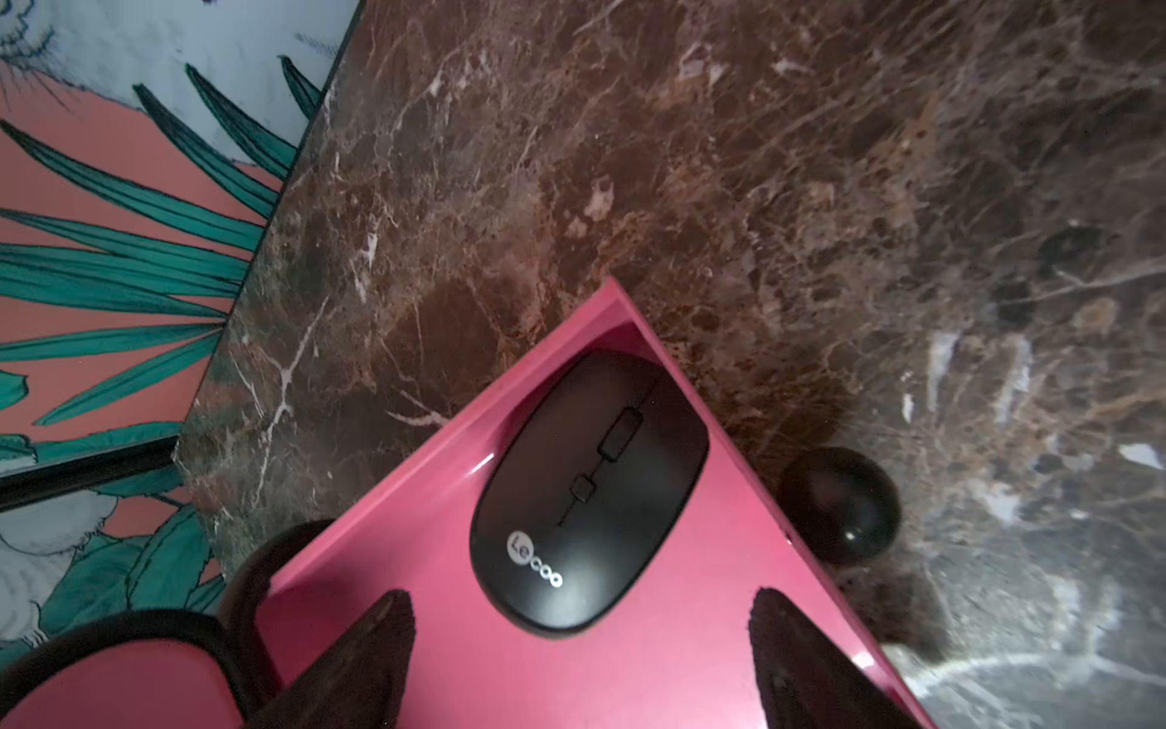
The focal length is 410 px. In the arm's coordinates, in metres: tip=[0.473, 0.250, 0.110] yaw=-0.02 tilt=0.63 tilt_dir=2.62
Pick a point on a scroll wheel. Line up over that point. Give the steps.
Scroll wheel: at (625, 426)
Going straight down, the gripper lands at: (638, 539)
Gap right in the image ≈ -0.009 m
Gap up in the image ≈ 0.030 m
Image right, in the arm's axes = (cos(yaw), sin(yaw)) = (cos(-0.02), sin(-0.02)) = (1.000, -0.020)
Image up, in the arm's axes = (-sin(yaw), cos(yaw)) = (0.020, 1.000)
Move = gap right · image right + gap up · image up = -0.009 · (1.000, -0.020) + 0.030 · (0.020, 1.000) = (-0.008, 0.030) m
Goal = tip + move = (0.473, 0.250) + (-0.008, 0.030) = (0.465, 0.280) m
Distance to move = √((-0.008)² + 0.030²) = 0.031 m
Lined up to begin with (within 0.02 m)? 0.031 ≥ 0.02, so no
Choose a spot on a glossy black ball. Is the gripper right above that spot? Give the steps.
Glossy black ball: at (835, 492)
Going straight down, the gripper lands at: (638, 539)
Gap right in the image ≈ 0.048 m
Gap up in the image ≈ 0.019 m
Image right, in the arm's axes = (cos(yaw), sin(yaw)) = (cos(-0.02), sin(-0.02)) = (1.000, -0.020)
Image up, in the arm's axes = (-sin(yaw), cos(yaw)) = (0.020, 1.000)
Move = gap right · image right + gap up · image up = 0.048 · (1.000, -0.020) + 0.019 · (0.020, 1.000) = (0.048, 0.018) m
Goal = tip + move = (0.473, 0.250) + (0.048, 0.018) = (0.521, 0.268) m
Distance to move = √(0.048² + 0.018²) = 0.051 m
Lined up (within 0.02 m)? 0.051 ≥ 0.02, so no
